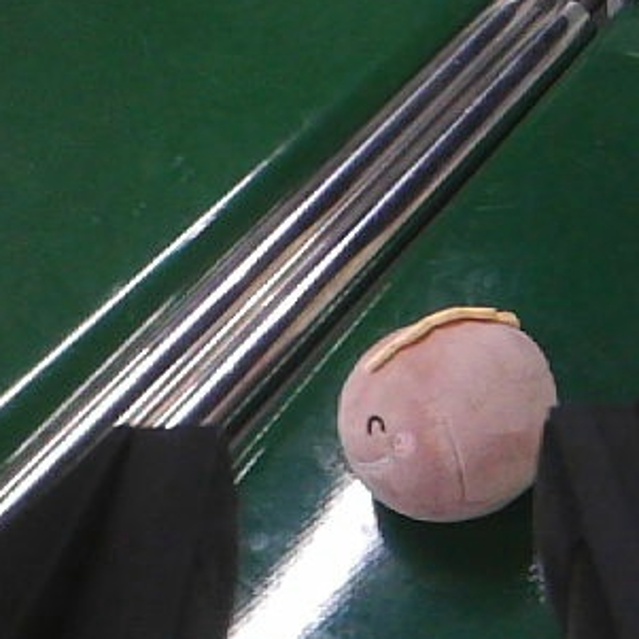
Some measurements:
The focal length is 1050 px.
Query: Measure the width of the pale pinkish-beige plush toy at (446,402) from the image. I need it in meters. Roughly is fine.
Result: Looks like 0.09 meters.
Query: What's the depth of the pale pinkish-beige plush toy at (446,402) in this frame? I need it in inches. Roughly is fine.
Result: I'd say 16 inches.
